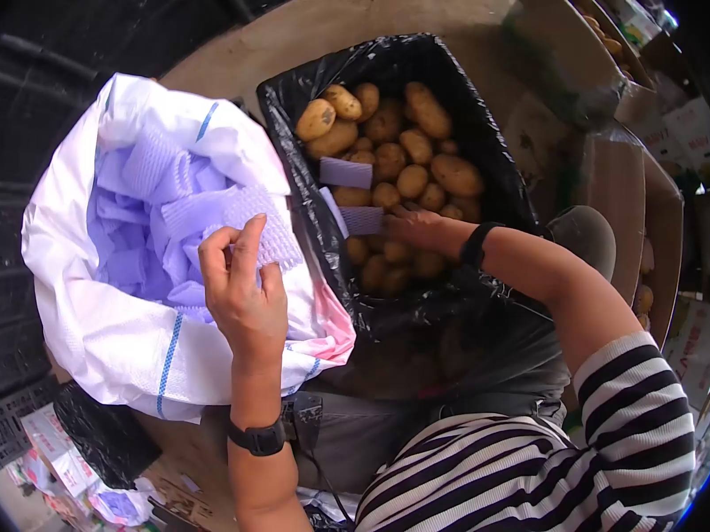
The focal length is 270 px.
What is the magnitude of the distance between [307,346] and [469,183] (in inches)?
14.73

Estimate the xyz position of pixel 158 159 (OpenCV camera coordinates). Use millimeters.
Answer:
(-221, -124, 233)

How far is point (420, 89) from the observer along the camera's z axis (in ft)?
1.459

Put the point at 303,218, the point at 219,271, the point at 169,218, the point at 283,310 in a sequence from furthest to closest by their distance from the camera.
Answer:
the point at 303,218 > the point at 169,218 > the point at 283,310 > the point at 219,271

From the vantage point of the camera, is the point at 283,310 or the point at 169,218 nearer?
the point at 283,310

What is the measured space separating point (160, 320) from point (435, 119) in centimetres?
54.4

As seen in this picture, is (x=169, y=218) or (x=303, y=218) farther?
(x=303, y=218)

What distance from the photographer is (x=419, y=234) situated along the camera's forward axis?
0.426 meters

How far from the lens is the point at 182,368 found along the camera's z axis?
0.232 m

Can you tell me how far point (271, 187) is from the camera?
1.154 feet

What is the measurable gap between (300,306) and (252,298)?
206mm

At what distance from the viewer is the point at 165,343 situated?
229mm

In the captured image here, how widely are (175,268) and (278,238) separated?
202 millimetres

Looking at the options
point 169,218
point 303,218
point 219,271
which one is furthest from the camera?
point 303,218

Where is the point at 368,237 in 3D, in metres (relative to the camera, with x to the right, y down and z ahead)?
(0.027, -0.058, 0.546)

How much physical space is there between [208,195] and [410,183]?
0.361 metres

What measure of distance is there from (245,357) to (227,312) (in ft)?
0.157

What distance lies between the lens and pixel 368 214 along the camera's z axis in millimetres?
523

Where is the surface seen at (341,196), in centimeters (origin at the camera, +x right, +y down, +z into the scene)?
(-2.5, -13.4, 51.3)

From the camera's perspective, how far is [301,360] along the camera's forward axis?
1.048 feet

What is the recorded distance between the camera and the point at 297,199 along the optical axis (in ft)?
1.277

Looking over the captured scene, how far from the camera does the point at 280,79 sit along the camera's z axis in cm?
37.9
